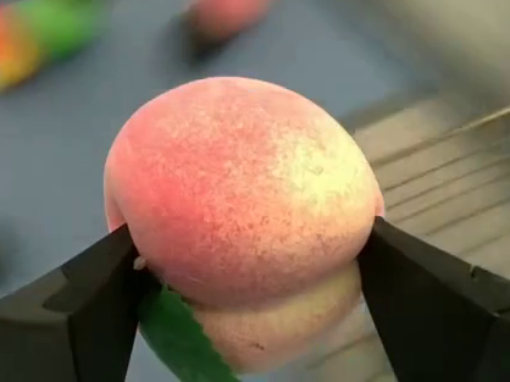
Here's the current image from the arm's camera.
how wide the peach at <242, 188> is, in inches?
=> 2.3 inches
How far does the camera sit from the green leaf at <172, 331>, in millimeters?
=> 90 millimeters
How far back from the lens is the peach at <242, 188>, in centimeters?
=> 8.3 centimeters
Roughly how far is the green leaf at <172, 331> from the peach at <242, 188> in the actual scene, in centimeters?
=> 3.8 centimeters
